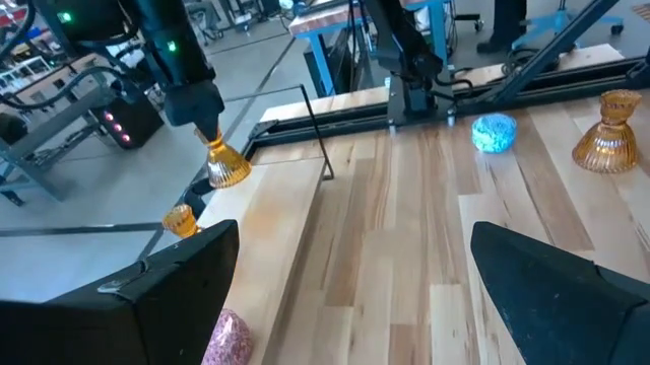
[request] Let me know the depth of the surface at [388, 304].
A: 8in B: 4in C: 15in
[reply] C
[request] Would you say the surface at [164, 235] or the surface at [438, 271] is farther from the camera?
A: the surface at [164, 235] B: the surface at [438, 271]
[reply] A
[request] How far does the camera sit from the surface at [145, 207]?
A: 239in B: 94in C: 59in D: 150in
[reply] B
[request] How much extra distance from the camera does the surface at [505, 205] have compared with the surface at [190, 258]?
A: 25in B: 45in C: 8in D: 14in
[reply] D
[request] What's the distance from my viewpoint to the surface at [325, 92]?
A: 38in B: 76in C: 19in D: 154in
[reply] B
